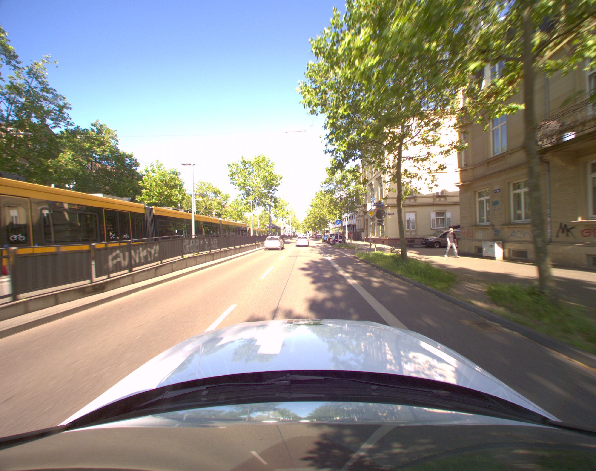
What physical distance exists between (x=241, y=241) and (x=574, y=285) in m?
17.6

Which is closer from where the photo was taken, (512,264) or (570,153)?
(570,153)

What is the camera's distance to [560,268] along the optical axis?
8056mm

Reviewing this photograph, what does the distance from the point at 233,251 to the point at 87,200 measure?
8.19m

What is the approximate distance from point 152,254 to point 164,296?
2.73 meters

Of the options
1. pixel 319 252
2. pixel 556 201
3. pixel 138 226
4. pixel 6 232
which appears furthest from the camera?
pixel 319 252

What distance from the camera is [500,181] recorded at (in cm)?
1102

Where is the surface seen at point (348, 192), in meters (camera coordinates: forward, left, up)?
(24.52, -5.12, 4.52)

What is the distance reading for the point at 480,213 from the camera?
12695 millimetres

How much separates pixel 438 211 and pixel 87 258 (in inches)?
1151

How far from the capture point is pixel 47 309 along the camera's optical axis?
172 inches

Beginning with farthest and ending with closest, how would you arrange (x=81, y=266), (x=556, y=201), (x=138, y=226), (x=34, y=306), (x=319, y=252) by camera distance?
(x=319, y=252)
(x=138, y=226)
(x=556, y=201)
(x=81, y=266)
(x=34, y=306)

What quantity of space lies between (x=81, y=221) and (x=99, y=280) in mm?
8355

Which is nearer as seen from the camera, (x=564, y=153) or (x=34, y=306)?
(x=34, y=306)

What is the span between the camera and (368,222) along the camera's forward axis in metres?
33.7

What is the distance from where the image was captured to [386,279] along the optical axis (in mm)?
7458

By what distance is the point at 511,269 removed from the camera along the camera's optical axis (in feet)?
27.6

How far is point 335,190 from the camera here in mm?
23773

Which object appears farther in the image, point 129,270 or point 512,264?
point 512,264

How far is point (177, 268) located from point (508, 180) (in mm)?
15371

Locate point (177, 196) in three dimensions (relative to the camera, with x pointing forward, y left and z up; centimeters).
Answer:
(2609, 1457, 440)

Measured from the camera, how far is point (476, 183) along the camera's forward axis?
1257 centimetres

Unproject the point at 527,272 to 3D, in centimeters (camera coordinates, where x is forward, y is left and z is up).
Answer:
(778, -787, -131)
